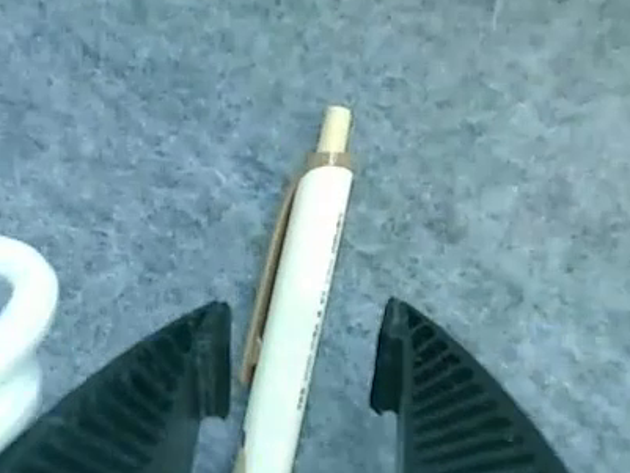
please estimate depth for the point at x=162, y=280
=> ~0.147 metres
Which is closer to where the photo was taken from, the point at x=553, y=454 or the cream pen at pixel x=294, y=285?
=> the point at x=553, y=454
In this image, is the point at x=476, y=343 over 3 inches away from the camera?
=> yes
